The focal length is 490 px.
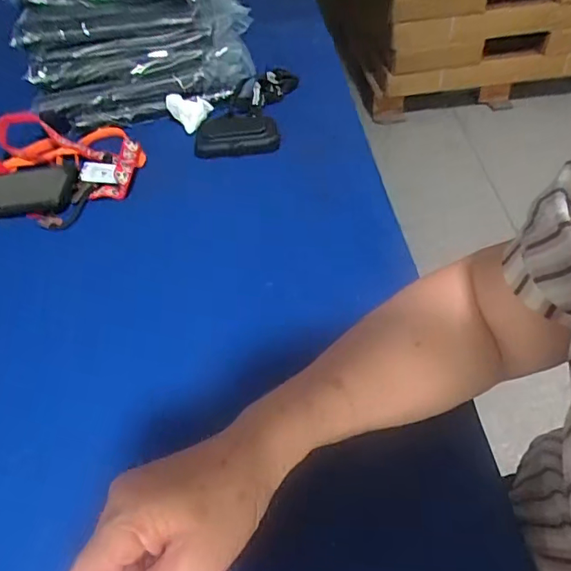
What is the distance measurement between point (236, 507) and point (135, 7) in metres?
0.668

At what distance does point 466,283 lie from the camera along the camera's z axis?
0.376 metres

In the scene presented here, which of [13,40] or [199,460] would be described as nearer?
[199,460]

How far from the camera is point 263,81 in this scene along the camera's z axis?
2.378ft

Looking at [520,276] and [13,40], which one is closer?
[520,276]

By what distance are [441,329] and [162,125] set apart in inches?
21.08

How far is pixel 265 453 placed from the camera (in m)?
0.288

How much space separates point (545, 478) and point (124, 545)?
300mm

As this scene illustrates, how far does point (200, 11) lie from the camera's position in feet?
2.218

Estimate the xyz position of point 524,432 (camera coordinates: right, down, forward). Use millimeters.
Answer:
(536, 331, 1107)

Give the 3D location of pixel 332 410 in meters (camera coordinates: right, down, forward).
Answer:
(0.031, 0.081, 0.319)

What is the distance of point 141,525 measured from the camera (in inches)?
9.80

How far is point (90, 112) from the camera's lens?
27.46 inches

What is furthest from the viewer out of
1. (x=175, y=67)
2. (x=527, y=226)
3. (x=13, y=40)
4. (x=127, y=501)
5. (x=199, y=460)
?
(x=175, y=67)

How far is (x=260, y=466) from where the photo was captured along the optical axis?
0.283 meters

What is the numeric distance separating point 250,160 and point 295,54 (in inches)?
18.22

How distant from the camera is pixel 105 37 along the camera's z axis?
27.12 inches

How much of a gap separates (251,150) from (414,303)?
0.376 m

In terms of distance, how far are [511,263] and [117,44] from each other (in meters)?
0.626

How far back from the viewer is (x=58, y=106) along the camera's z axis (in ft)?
2.253

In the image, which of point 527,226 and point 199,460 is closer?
point 199,460

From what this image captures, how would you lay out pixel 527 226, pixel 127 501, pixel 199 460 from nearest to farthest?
pixel 127 501 → pixel 199 460 → pixel 527 226

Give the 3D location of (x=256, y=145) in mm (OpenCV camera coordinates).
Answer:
(-39, -184, 648)
